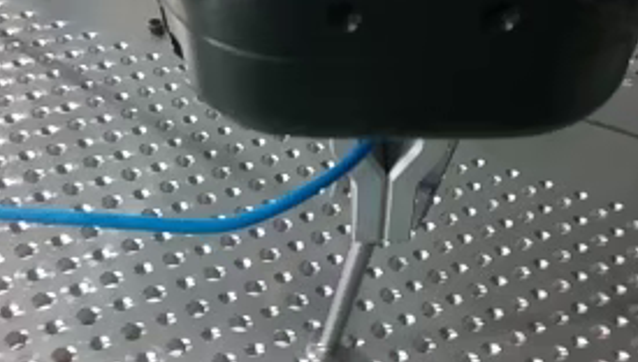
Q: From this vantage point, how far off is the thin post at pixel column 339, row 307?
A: around 10.7 inches
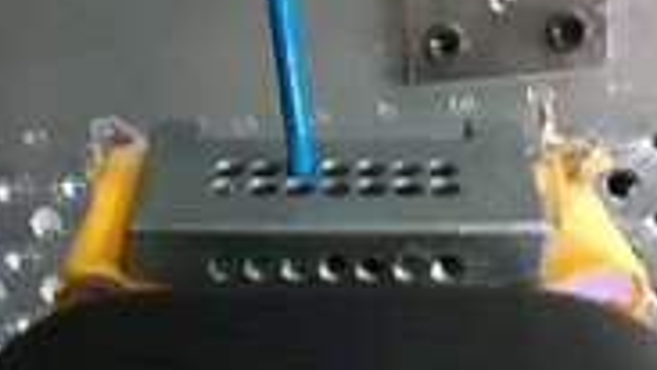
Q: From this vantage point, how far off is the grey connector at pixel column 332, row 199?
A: around 4.8 inches
